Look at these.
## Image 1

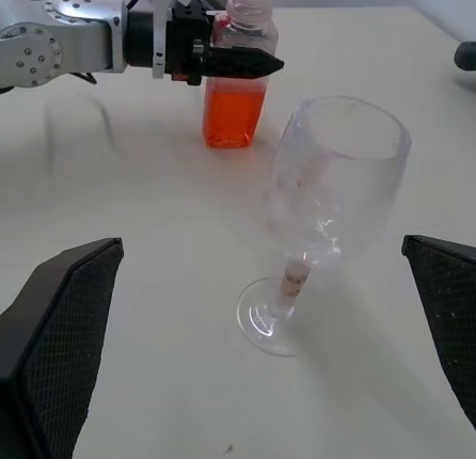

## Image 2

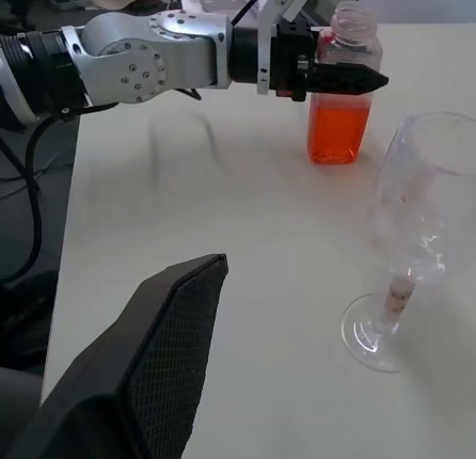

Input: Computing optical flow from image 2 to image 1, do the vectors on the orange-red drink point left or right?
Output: Left.
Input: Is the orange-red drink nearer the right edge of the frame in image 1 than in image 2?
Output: No.
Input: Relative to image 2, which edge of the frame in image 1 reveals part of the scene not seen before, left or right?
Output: Right.
